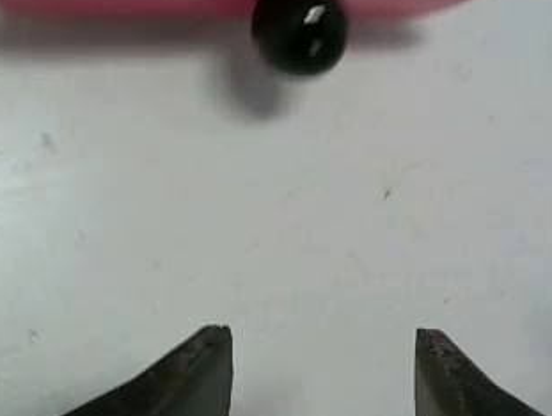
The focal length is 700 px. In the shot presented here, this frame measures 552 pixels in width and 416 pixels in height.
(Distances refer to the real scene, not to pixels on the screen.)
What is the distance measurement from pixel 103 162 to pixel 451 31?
17.9 cm

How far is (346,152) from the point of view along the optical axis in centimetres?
26.7

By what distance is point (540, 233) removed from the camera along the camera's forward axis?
12.90 inches

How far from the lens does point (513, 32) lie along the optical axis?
34.3cm

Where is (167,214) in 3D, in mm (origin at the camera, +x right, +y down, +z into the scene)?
(-33, 2, 221)

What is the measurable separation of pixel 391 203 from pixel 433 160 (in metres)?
0.034

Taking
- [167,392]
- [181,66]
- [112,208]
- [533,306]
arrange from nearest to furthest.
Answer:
[167,392] → [112,208] → [181,66] → [533,306]

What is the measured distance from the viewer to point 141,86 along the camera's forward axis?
0.735ft

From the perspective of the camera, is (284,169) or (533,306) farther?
(533,306)

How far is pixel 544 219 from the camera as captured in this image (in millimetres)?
330

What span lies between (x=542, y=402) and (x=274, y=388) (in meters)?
0.149

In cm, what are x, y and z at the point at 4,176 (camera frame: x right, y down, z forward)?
(-7.3, -0.8, 19.6)

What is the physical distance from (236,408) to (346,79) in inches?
5.18

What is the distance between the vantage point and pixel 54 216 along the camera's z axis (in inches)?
7.93

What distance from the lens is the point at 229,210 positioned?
234 mm

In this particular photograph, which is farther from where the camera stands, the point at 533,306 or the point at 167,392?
the point at 533,306

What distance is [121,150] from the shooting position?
0.217 meters

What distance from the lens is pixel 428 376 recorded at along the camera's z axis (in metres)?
0.116

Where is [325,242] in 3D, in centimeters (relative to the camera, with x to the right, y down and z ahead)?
(1.8, 1.3, 25.3)

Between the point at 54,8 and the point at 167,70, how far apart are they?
4.0 cm

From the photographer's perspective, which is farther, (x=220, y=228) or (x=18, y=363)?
(x=220, y=228)

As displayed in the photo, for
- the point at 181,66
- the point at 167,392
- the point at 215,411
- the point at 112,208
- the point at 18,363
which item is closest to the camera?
the point at 167,392

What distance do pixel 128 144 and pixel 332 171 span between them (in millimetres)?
79
